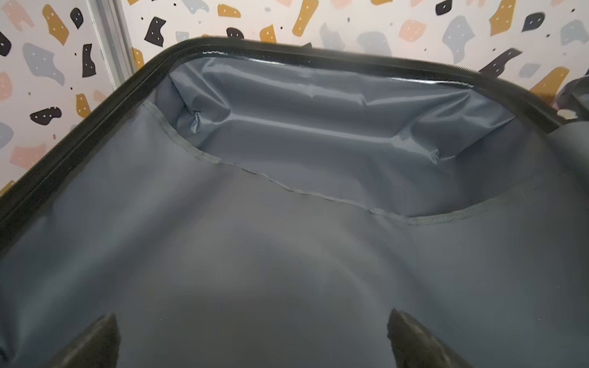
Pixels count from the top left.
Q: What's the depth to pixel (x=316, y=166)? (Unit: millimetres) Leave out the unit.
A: 365
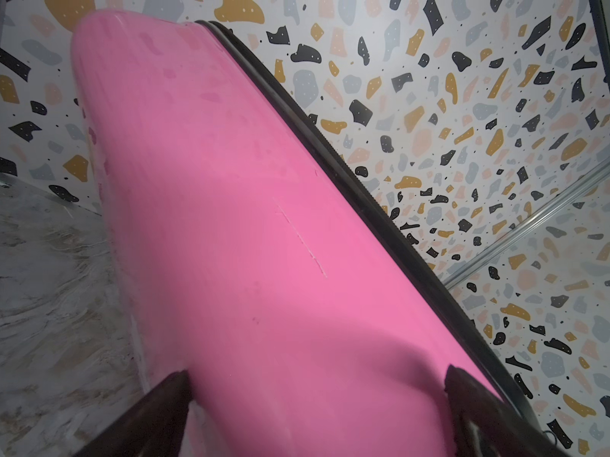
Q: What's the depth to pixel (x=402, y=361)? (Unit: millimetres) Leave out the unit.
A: 96
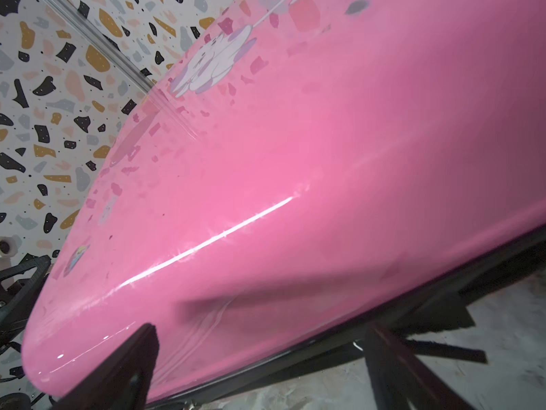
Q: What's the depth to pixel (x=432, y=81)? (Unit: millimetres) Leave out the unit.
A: 76
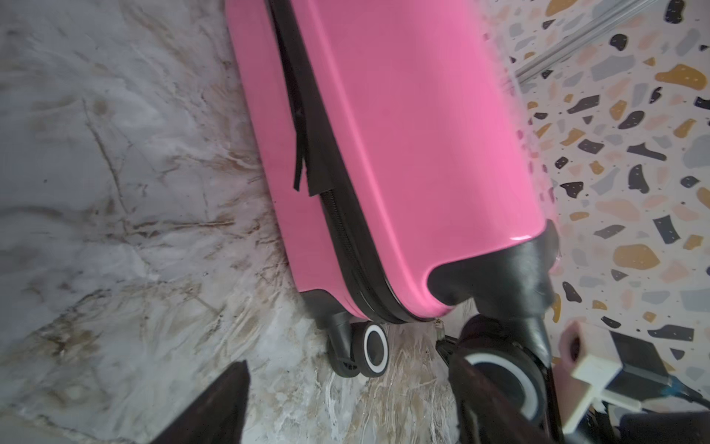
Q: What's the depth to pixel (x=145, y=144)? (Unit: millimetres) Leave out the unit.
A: 215
